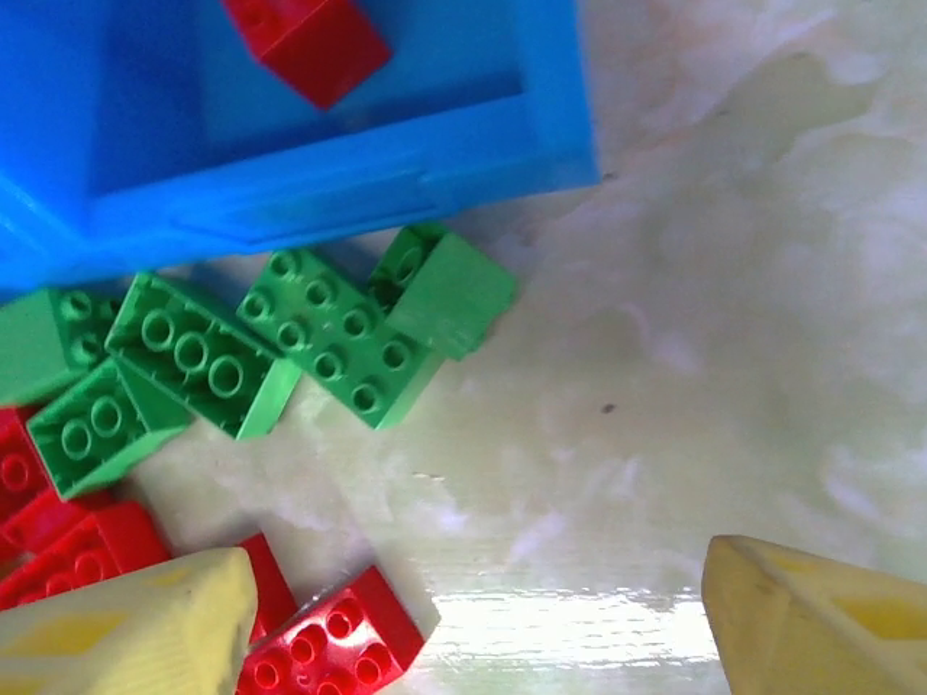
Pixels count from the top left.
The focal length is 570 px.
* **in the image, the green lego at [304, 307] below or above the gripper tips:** above
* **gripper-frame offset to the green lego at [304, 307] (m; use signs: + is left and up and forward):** [0.05, 0.01, 0.10]
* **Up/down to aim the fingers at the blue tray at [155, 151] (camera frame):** up
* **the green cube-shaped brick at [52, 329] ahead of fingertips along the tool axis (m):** 0.11
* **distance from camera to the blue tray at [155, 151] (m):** 0.18
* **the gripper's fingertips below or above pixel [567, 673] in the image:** above
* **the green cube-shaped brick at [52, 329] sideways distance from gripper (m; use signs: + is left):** 0.14
